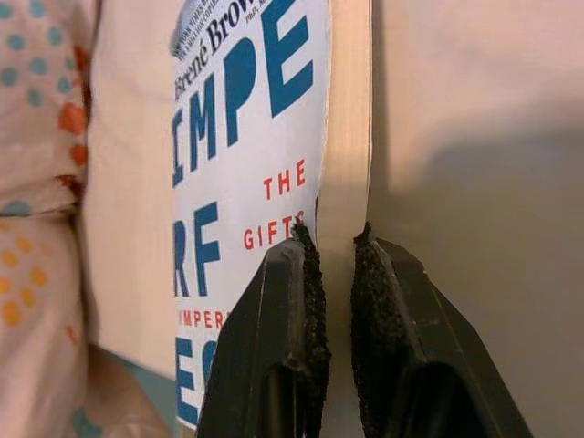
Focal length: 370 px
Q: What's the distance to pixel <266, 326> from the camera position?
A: 64 mm.
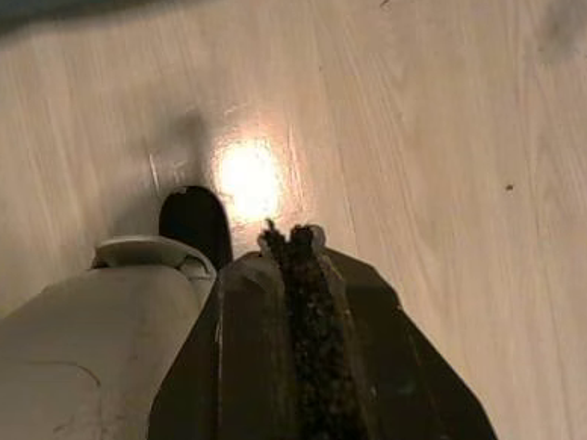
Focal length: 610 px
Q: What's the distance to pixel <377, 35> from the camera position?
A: 627 mm.
